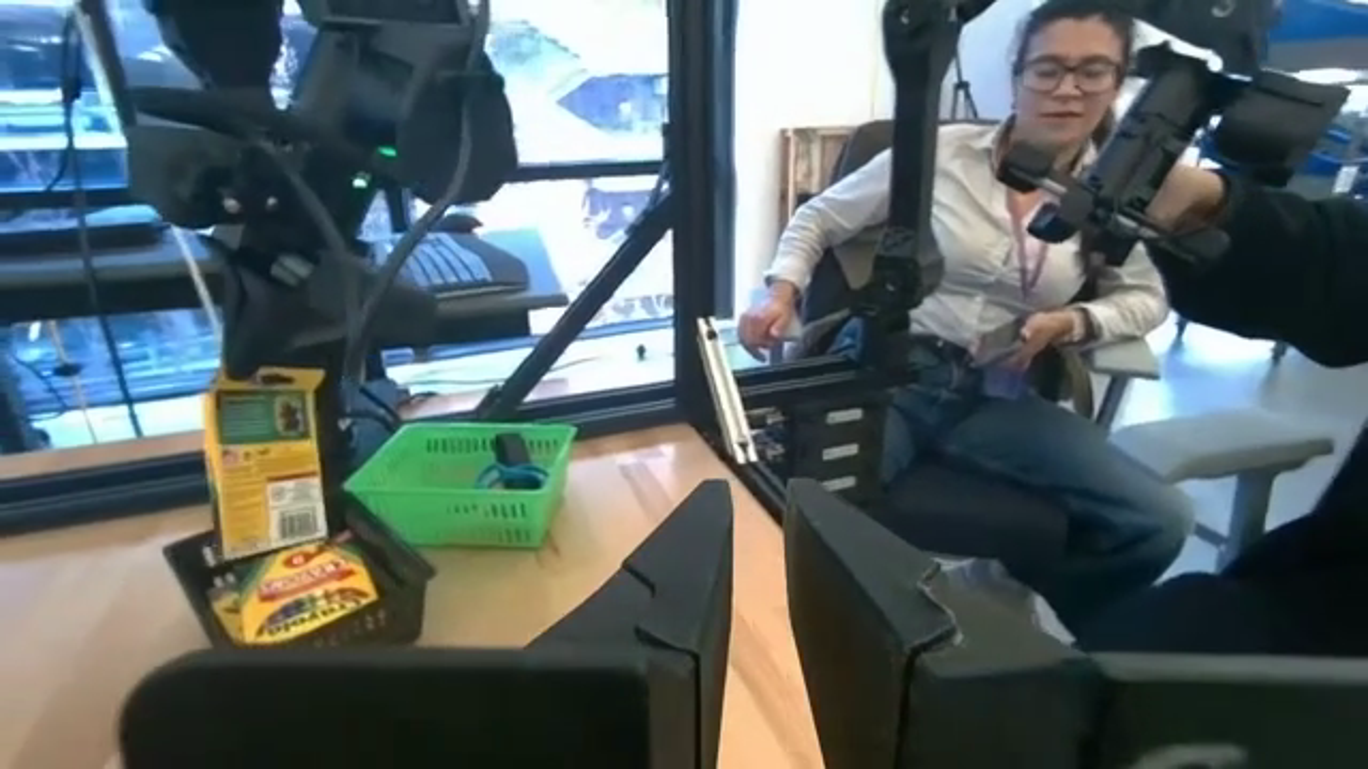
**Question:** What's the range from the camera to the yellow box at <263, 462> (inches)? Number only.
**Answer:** 16.3

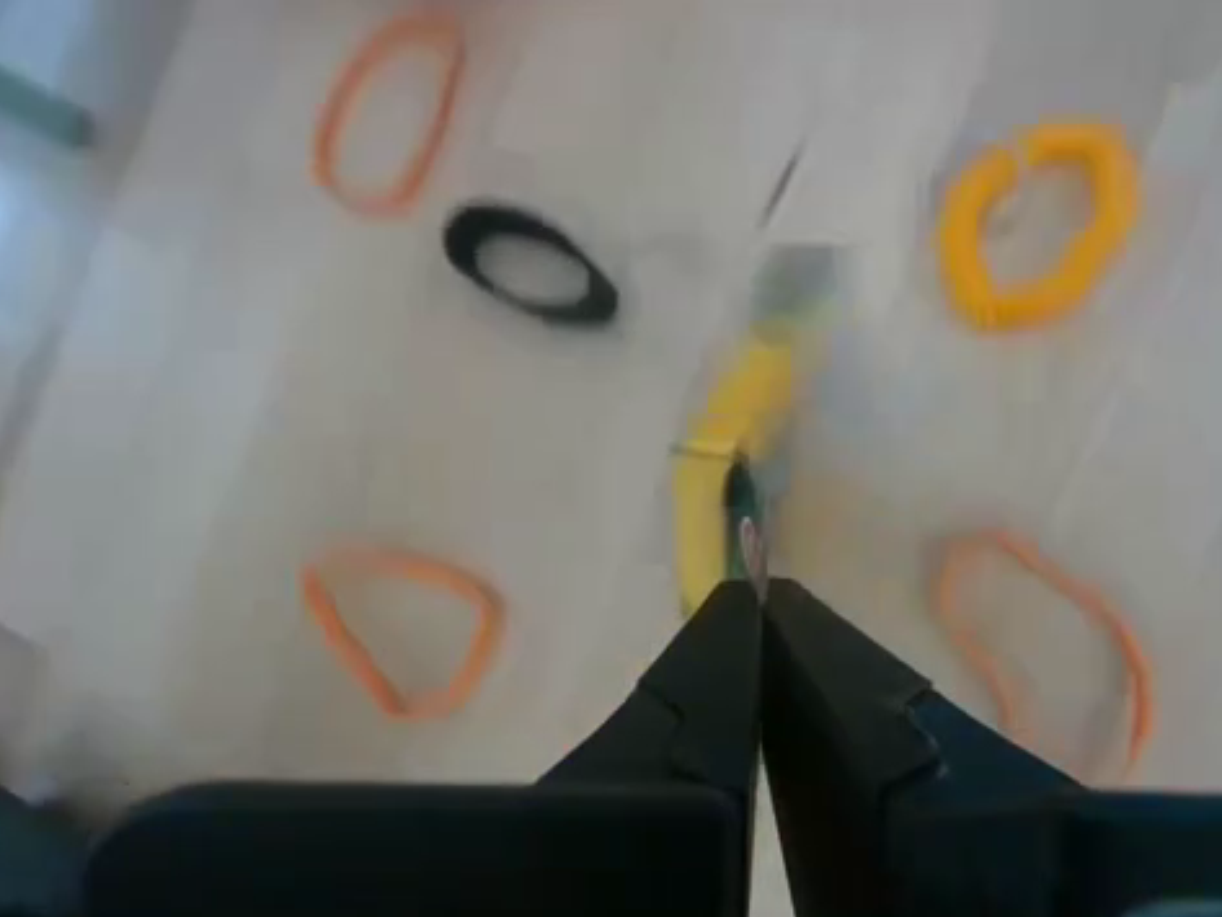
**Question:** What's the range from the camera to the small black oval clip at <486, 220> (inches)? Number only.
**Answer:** 10.2

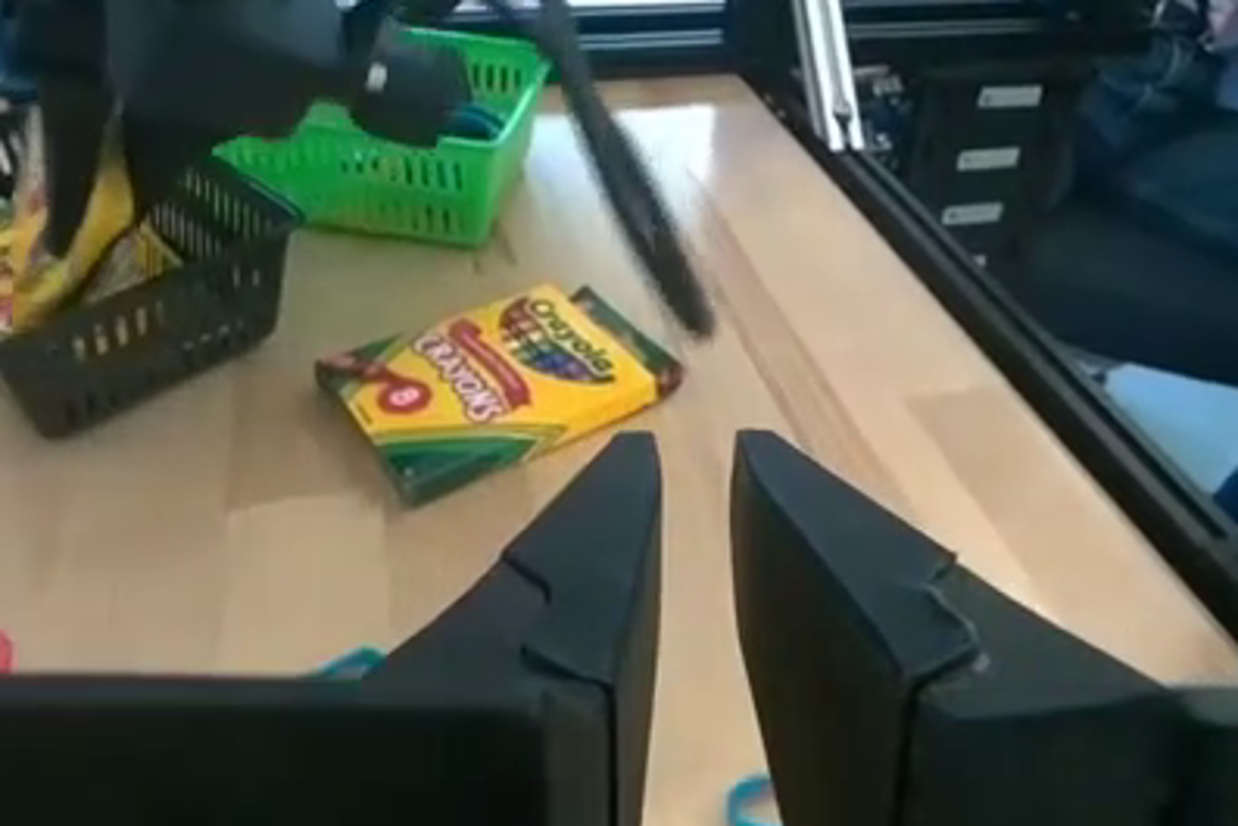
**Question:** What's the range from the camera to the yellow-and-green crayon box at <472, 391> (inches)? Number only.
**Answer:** 13.5

